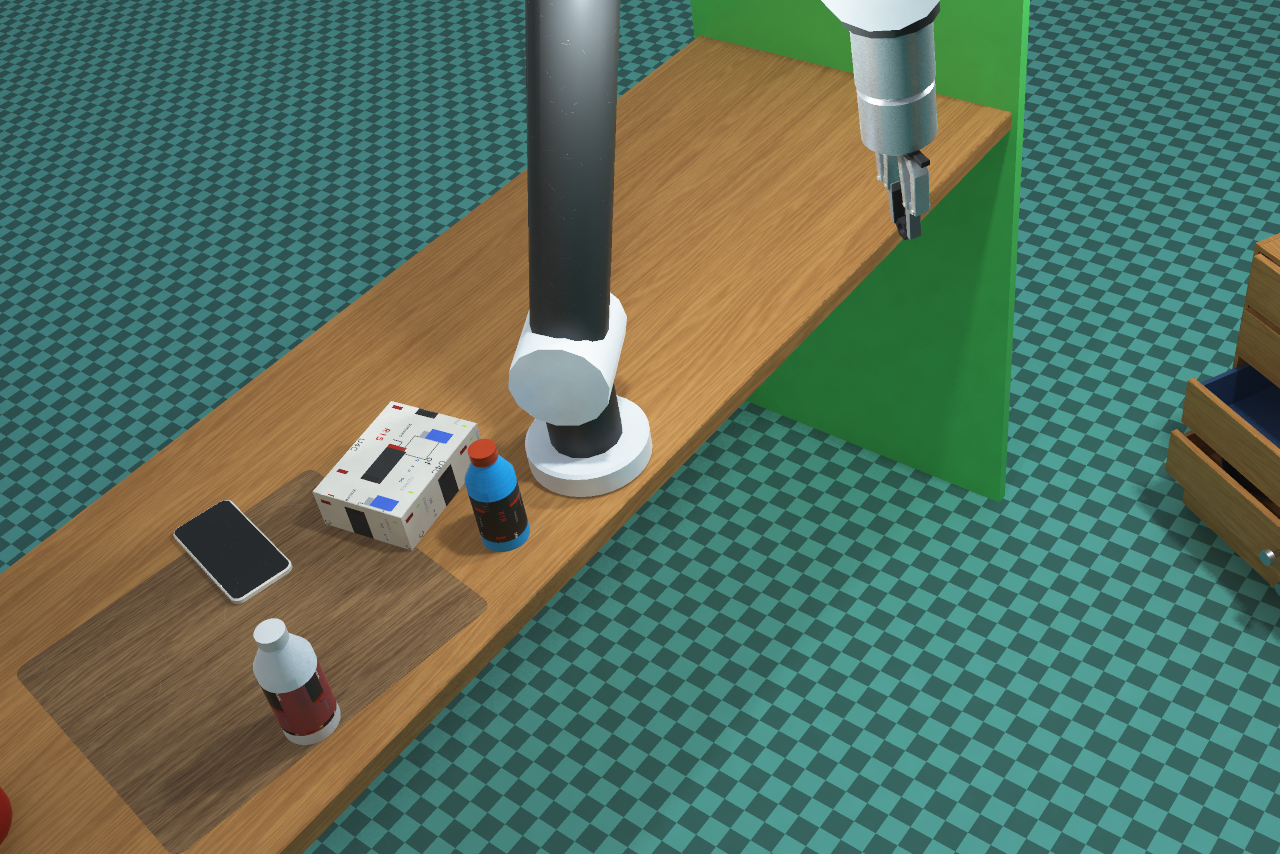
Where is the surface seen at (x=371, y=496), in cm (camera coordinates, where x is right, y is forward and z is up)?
(-29.5, 160.0, -7.6)

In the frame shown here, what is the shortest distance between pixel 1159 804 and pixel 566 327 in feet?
4.087

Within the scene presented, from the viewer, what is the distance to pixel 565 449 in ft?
5.339

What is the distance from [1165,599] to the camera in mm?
2416

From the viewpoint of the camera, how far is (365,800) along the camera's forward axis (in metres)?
2.335

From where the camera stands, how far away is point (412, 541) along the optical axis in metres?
1.602

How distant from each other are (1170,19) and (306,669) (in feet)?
10.511

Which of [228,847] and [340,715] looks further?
[340,715]

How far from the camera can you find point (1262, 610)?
237.4 centimetres

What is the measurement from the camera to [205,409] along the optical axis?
312.3 centimetres

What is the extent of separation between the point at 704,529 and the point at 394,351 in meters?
0.952

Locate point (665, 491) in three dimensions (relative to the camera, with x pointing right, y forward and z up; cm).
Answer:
(4.8, 275.7, -12.2)

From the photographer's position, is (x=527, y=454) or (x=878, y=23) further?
(x=527, y=454)

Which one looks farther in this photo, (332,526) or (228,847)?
(332,526)

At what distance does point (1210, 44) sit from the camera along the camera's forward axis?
3.661 metres

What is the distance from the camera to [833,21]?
2193 millimetres

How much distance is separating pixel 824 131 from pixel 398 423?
0.819 metres
